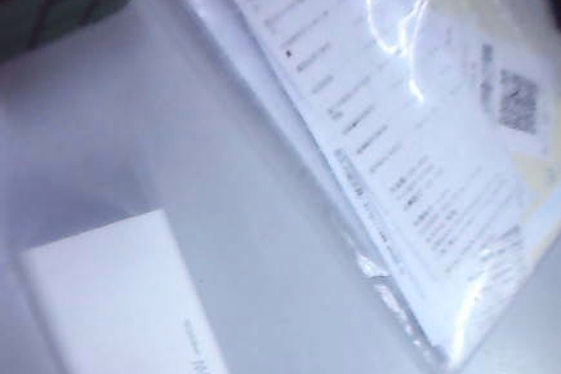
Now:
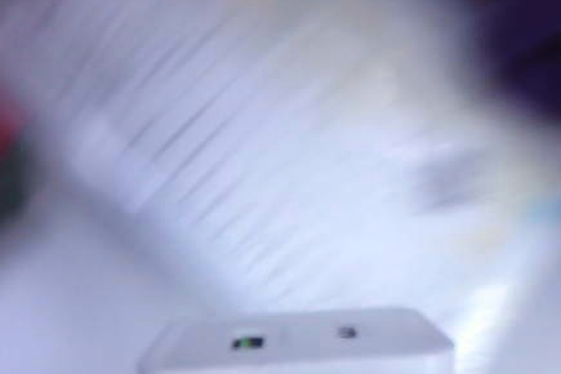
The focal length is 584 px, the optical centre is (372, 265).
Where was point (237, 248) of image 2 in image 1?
[334, 113]
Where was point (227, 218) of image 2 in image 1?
[331, 78]
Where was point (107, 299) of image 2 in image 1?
[195, 132]
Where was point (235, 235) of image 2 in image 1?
[334, 98]
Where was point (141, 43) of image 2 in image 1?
out of view
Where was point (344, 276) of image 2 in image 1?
[425, 171]
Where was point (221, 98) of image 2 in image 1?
out of view
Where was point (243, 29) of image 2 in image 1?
out of view
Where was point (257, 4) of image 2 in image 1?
out of view
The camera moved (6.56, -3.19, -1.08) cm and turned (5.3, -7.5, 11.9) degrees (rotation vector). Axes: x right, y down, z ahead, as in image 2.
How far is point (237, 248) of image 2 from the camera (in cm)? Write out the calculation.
Same point in image 1: (334, 113)
Lens distortion: small
Without the rotation = (334, 113) rotated by (-5.3, 7.5, -11.9) degrees = (386, 173)
Disparity in x = 386 - 237 = 149 px
Pixels from centre = 386 - 372 = 14 px
Depth = (focal length · move right - pixels from centre · move ahead) / disparity = (584 · 6.56 - 14 · (-1.08)) / 149 = (3831.04 - (-15.12)) / 149 = 3846.16 / 149 = 25.8 cm
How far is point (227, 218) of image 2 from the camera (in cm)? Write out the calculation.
Same point in image 1: (331, 78)
Lens distortion: small
Without the rotation = (331, 78) rotated by (-5.3, 7.5, -11.9) degrees = (376, 141)
Disparity in x = 376 - 227 = 149 px
Pixels from centre = 376 - 372 = 4 px
Depth = (focal length · move right - pixels from centre · move ahead) / disparity = (584 · 6.56 - 4 · (-1.08)) / 149 = (3831.04 - (-4.32)) / 149 = 3835.36 / 149 = 25.7 cm
